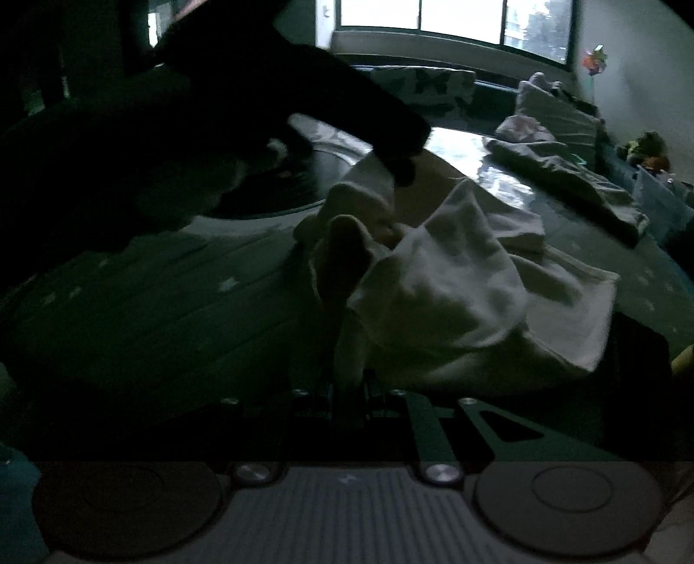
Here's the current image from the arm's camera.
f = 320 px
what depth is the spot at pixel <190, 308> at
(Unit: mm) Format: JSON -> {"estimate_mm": 219}
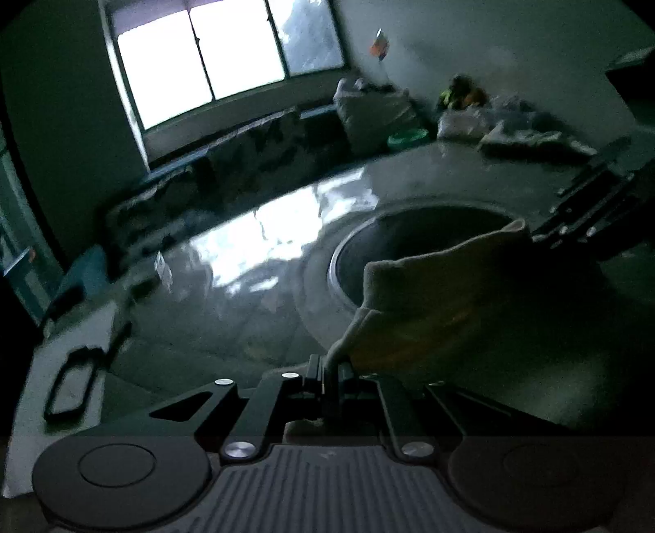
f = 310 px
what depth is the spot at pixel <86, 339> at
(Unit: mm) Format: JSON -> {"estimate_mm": 318}
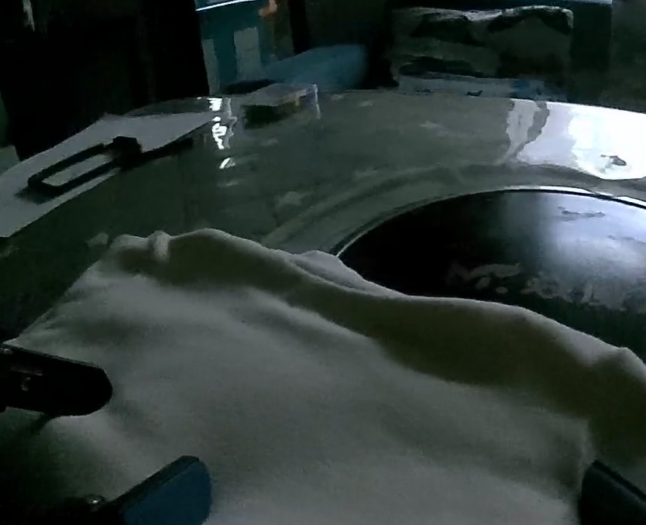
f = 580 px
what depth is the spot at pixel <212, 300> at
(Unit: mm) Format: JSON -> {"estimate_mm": 236}
